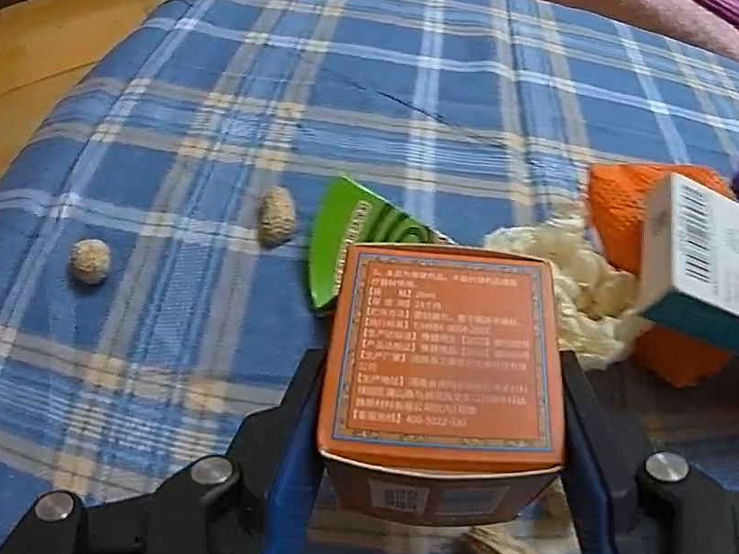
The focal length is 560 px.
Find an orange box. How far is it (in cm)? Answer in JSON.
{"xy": [441, 413], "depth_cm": 9.4}
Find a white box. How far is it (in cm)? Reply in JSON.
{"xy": [727, 277], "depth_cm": 15.7}
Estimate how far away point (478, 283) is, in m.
0.113
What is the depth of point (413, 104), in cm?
28.7
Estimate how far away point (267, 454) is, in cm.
8.0
